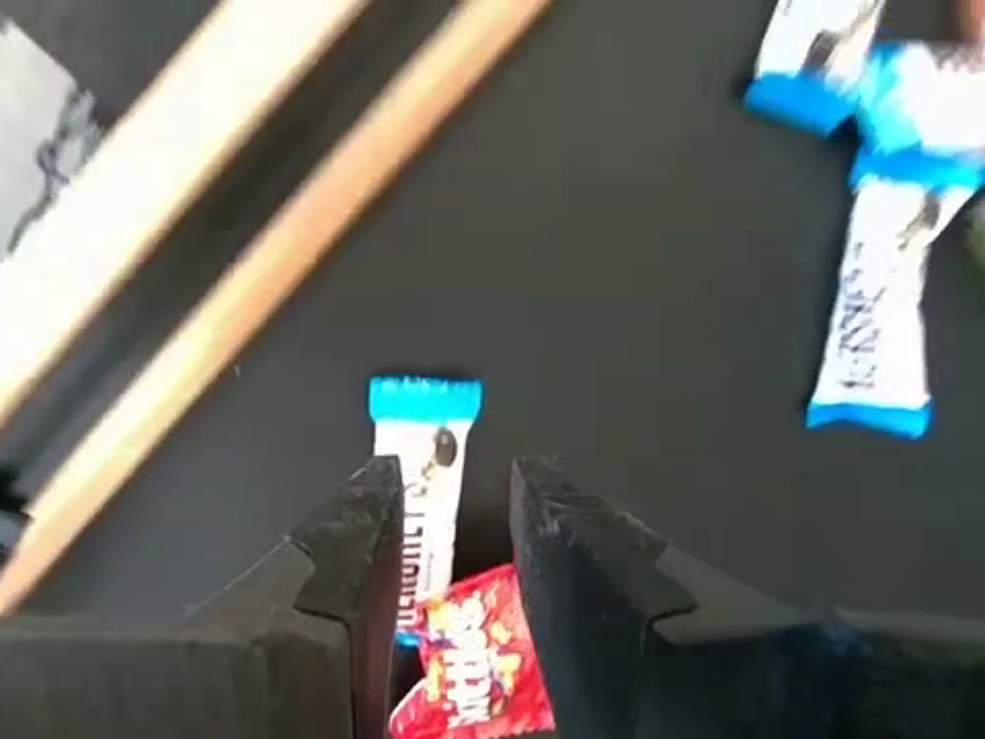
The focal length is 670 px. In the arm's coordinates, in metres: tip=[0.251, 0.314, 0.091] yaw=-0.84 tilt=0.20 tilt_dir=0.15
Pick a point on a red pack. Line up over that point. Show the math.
Red pack: at (477, 698)
Going straight down, the gripper lands at: (404, 382)
Error right in the picture ~ 0.022 m
Error up in the picture ~ -0.103 m
Picture right, in the arm's axes = (cos(yaw), sin(yaw)) = (cos(-0.84), sin(-0.84)) = (0.667, -0.745)
Picture up, in the arm's axes = (-sin(yaw), cos(yaw)) = (0.745, 0.667)
Move = error right * picture right + error up * picture up = 0.022 * (0.667, -0.745) + (-0.103) * (0.745, 0.667) = (-0.062, -0.085) m
Goal = tip + move = (0.251, 0.314) + (-0.062, -0.085) = (0.189, 0.229) m
Distance to move = sqrt((-0.062)**2 + (-0.085)**2) = 0.105 m
Lined up already (within 0.02 m)? 0.105 >= 0.02, so no
